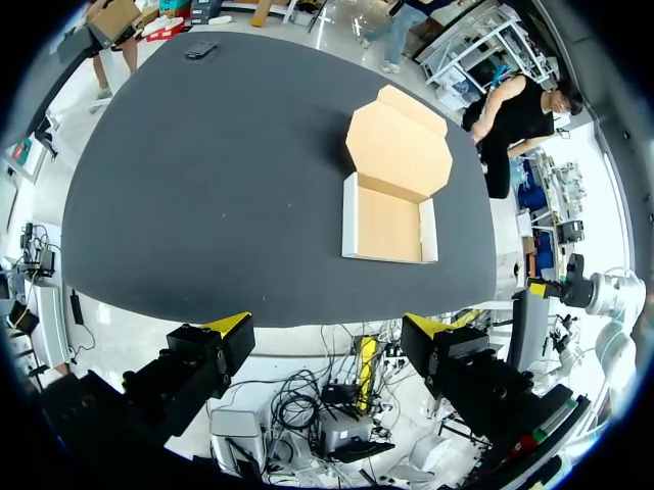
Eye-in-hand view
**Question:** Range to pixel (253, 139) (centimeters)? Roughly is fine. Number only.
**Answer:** 33

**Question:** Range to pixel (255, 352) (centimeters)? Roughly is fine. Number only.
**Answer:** 90

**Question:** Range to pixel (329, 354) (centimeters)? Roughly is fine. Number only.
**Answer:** 103

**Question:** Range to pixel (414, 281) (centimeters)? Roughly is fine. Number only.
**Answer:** 42

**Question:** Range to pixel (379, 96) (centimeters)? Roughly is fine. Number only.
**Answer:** 31

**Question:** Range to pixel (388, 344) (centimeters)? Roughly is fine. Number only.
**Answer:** 121

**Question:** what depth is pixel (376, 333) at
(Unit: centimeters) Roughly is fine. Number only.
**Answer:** 120

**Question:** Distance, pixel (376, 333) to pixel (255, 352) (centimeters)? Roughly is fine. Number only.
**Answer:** 71

